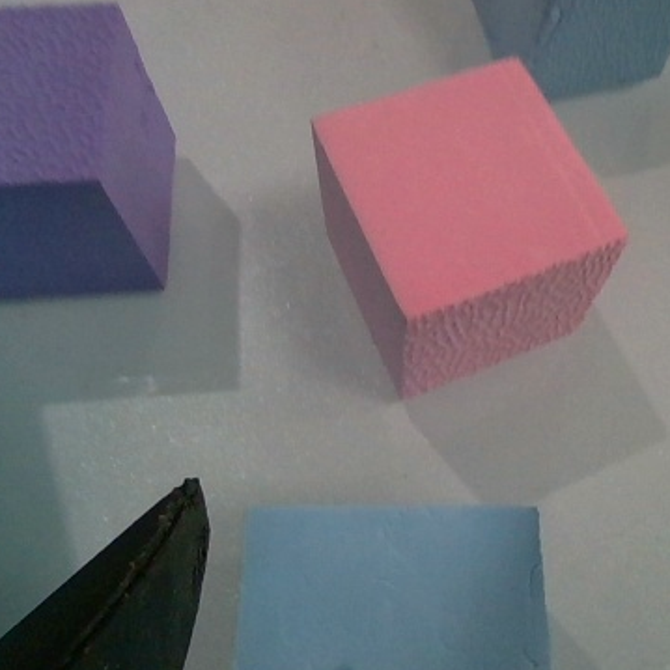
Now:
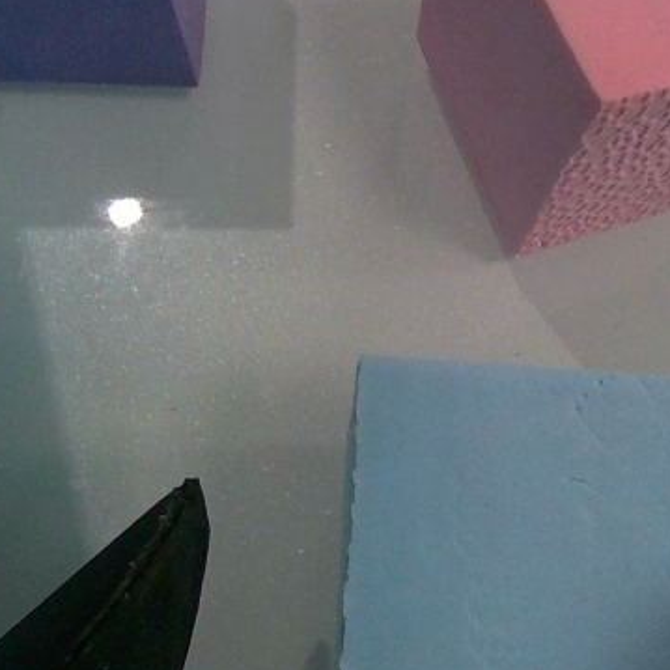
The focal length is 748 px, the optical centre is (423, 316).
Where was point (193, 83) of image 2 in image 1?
[161, 287]
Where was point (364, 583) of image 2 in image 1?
[245, 653]
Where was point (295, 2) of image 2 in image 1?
[238, 213]
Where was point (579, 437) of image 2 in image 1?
[384, 551]
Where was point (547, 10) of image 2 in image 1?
[374, 255]
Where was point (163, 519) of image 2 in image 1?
on the gripper
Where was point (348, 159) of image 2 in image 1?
[279, 333]
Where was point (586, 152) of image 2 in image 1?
[414, 342]
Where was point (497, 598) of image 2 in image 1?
[327, 658]
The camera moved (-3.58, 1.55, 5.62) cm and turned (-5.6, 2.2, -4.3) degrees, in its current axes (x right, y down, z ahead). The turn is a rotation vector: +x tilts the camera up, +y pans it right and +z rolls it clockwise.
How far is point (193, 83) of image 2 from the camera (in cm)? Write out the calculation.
In image 1: (161, 287)
Lens distortion: small
Without the rotation = (161, 287) rotated by (5.6, -2.2, 4.3) degrees = (131, 191)
Shift in y = 191 - 83 = 108 px
Pixels from centre = 191 - 316 = -125 px
Depth = (focal length * move down - pixels from centre * move ahead) / shift = (748 * 1.55 - (-125) * 5.62) / 108 = (1159.4 - (-702.5)) / 108 = 1861.9 / 108 = 17.2 cm
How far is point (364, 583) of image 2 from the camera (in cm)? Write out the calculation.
In image 1: (245, 653)
Lens distortion: small
Without the rotation = (245, 653) rotated by (5.6, -2.2, 4.3) degrees = (200, 557)
Shift in x = 200 - 364 = -164 px
Pixels from centre = 200 - 423 = -223 px
Depth = (focal length * move right - pixels from centre * move ahead) / shift = (748 * (-3.58) - (-223) * 5.62) / (-164) = (-2677.84 - (-1253.26)) / (-164) = -1424.58 / (-164) = 8.7 cm
